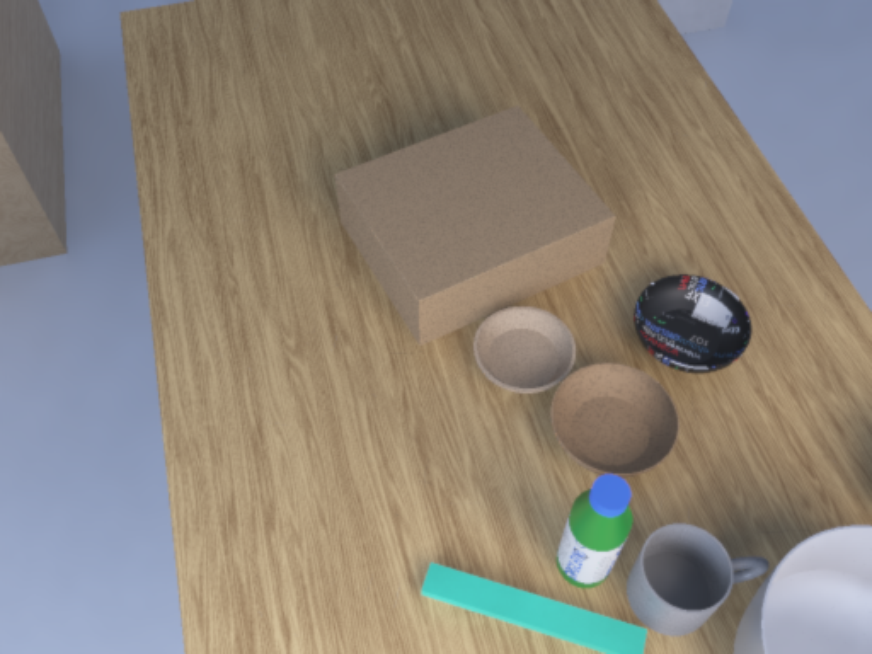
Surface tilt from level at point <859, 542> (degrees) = 88
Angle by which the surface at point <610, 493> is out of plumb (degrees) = 90
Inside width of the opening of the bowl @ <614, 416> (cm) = 12.2
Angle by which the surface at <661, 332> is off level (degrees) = 2
